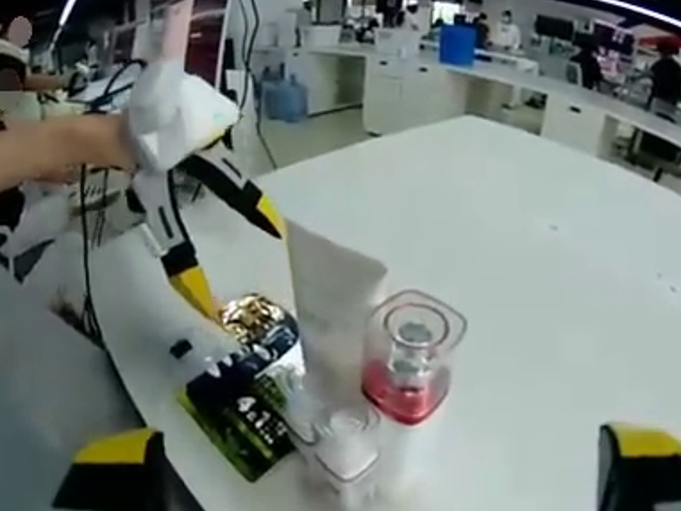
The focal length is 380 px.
Measured from the camera, the white tube seen at (333, 308) is 17.5 cm away.
Of point (440, 184) and point (437, 408), the one with the larger depth is point (440, 184).
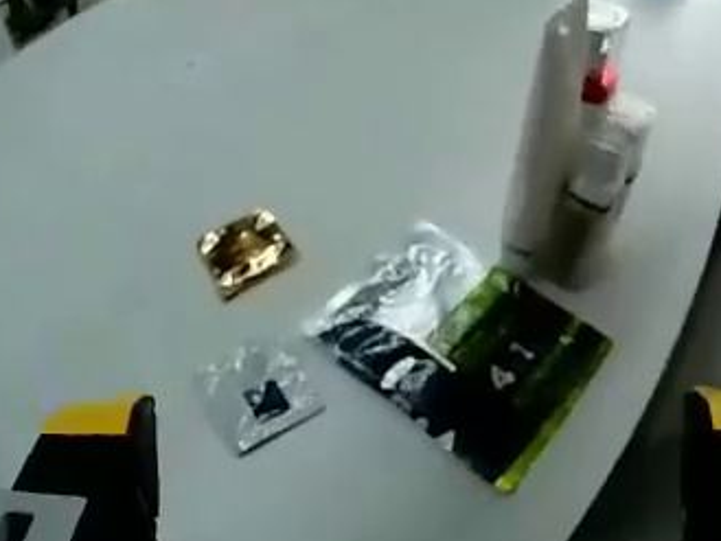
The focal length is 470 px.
Measured from the camera, point (180, 33) is 59.1 cm away.
Of point (535, 432) and point (82, 7), the one with the larger depth is point (82, 7).
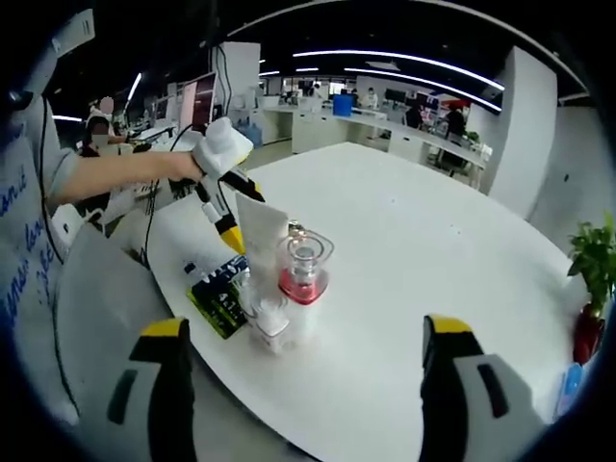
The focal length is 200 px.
Measured from the camera, the red-filled bottle seen at (303, 269) is 15.4 cm away.
Of the white tube seen at (262, 236) and point (349, 162), the one with the larger depth is point (349, 162).
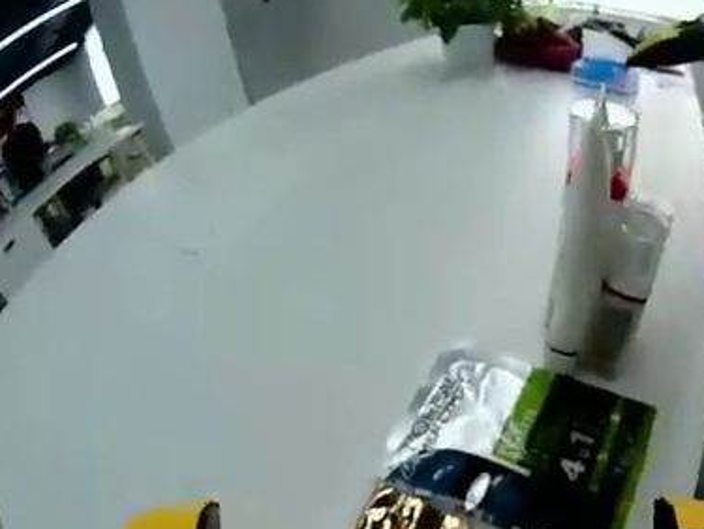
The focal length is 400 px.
Measured from the camera, the silver packet seen at (453, 400) is 24.3 cm away.
Of the potted plant seen at (466, 2) and the small jar seen at (631, 257), the one with the larger depth is the potted plant.
